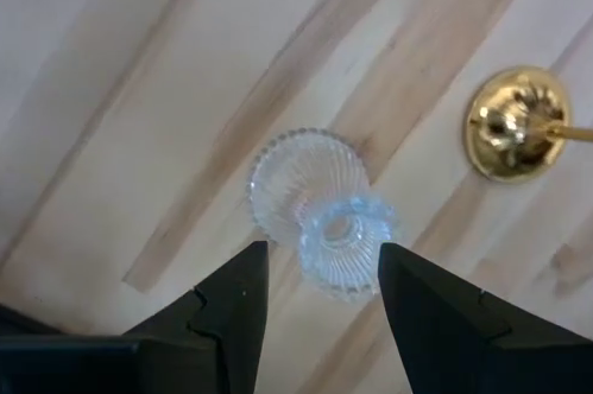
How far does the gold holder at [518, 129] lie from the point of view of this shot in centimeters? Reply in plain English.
Around 20.7 cm.
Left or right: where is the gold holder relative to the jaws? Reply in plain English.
Right!
